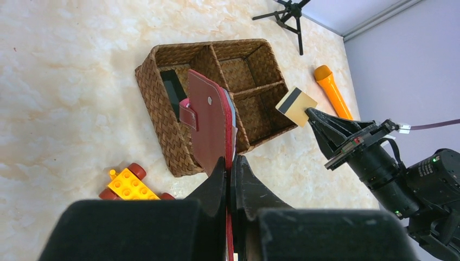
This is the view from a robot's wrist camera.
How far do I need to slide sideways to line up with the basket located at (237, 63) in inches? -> right 0.3 inches
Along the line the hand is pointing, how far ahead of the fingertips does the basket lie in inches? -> 14.4 inches
